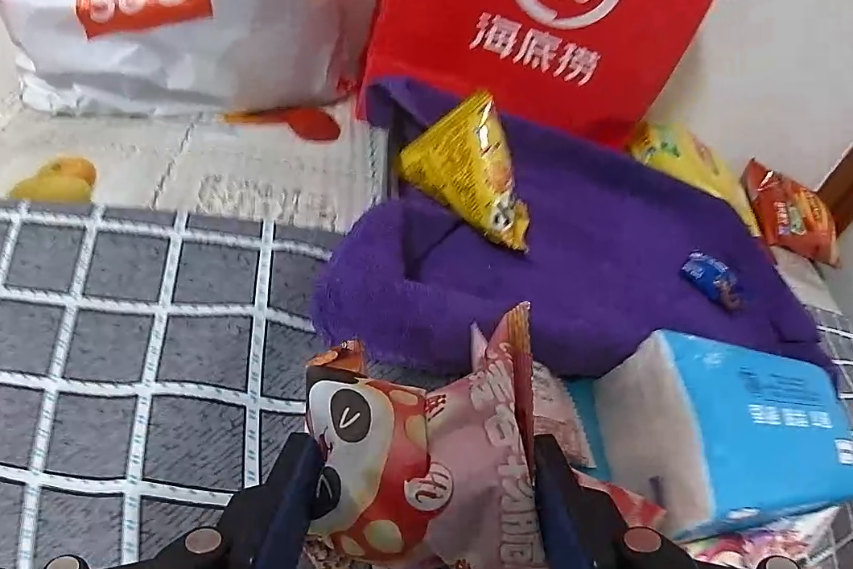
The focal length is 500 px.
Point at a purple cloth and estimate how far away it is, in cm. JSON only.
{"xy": [615, 230], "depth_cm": 34.1}
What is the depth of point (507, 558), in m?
0.10
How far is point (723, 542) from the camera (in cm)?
16.9
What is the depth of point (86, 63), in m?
0.23
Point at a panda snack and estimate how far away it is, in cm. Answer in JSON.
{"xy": [459, 161], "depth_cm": 26.3}
